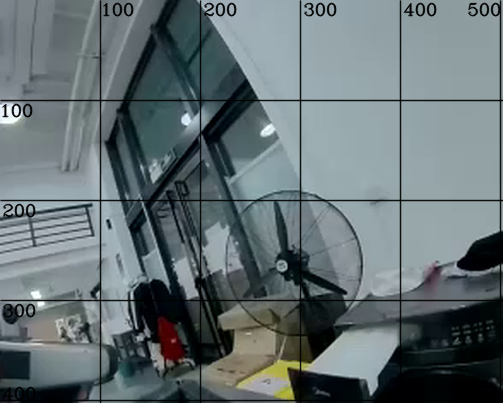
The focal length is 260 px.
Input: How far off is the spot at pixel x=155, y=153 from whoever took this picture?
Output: Close to 12.8 ft.
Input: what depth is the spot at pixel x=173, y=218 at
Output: 11.2 ft from the camera.
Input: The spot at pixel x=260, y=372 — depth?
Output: Approximately 3.9 ft.
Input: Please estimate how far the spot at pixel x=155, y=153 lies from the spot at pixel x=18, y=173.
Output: Estimated: 12.5 ft.
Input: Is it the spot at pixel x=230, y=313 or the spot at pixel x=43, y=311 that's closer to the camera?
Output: The spot at pixel x=230, y=313, by the look of it.
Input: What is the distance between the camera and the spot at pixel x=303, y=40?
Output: Around 5.2 ft.
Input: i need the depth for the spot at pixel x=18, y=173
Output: It's about 14.8 ft away.
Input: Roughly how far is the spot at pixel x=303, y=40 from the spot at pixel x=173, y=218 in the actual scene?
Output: 8.5 ft
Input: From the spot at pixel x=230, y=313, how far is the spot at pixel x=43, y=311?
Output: The distance is about 15.9 ft.
